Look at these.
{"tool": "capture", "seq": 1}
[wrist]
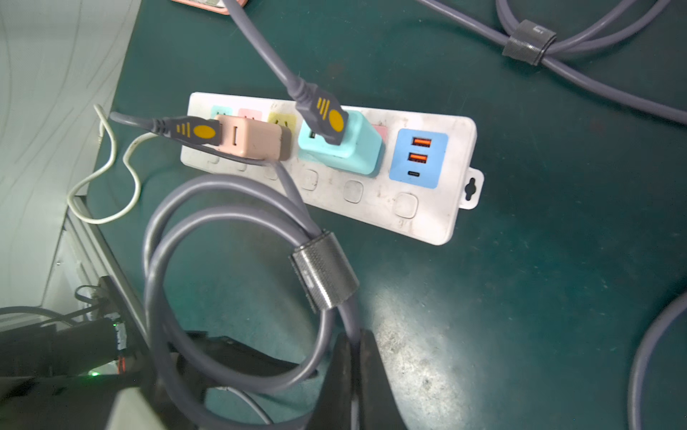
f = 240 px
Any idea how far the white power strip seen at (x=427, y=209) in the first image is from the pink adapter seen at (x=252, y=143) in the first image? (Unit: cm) In the real scene, the white power strip seen at (x=427, y=209) in the first image and the pink adapter seen at (x=252, y=143) in the first image are separated by 13.4 cm, point to point.
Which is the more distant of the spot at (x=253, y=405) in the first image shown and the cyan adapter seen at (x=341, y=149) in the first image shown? Between the cyan adapter seen at (x=341, y=149) in the first image shown and the spot at (x=253, y=405) in the first image shown, the one that lies farther from the camera is the spot at (x=253, y=405) in the first image shown.
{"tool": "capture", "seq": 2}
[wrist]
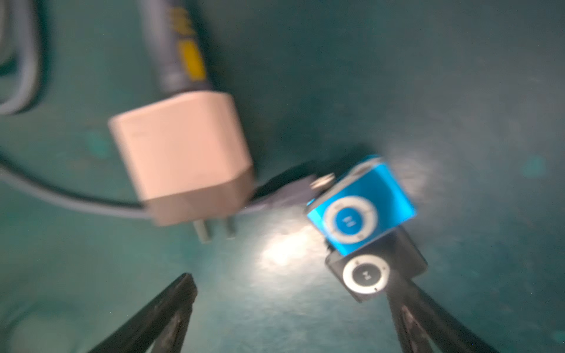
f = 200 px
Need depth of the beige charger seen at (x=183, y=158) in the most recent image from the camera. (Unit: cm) Seen from the camera, the beige charger seen at (x=183, y=158) in the most recent image lies at a depth of 7.7 cm.
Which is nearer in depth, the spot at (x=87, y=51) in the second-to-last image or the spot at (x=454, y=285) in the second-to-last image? Of the spot at (x=87, y=51) in the second-to-last image and the spot at (x=454, y=285) in the second-to-last image, nearest the camera position is the spot at (x=454, y=285) in the second-to-last image.
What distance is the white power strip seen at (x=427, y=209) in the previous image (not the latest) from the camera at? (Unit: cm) Measured from the camera, the white power strip seen at (x=427, y=209) in the previous image (not the latest) is 16.1 cm away.
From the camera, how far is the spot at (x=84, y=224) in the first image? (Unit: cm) From where the picture was taken, the spot at (x=84, y=224) in the first image is about 45.7 cm away.
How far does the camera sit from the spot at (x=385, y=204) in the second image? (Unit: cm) Seen from the camera, the spot at (x=385, y=204) in the second image lies at a depth of 8.2 cm.
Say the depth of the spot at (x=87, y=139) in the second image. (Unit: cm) The distance between the camera and the spot at (x=87, y=139) in the second image comes out to 11.0 cm.
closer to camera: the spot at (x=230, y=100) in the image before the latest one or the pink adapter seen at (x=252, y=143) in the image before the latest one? Of the two, the spot at (x=230, y=100) in the image before the latest one and the pink adapter seen at (x=252, y=143) in the image before the latest one, the one nearest the camera is the pink adapter seen at (x=252, y=143) in the image before the latest one.
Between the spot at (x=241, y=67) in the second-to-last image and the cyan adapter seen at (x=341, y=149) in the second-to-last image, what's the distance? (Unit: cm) The estimated distance from the cyan adapter seen at (x=341, y=149) in the second-to-last image to the spot at (x=241, y=67) in the second-to-last image is 24.0 cm.
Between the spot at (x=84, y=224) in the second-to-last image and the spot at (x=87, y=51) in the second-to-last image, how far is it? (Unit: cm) The distance separating the spot at (x=87, y=51) in the second-to-last image and the spot at (x=84, y=224) in the second-to-last image is roughly 28.3 cm.
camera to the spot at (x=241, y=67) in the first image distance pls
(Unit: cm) The spot at (x=241, y=67) in the first image is at a depth of 29.1 cm.
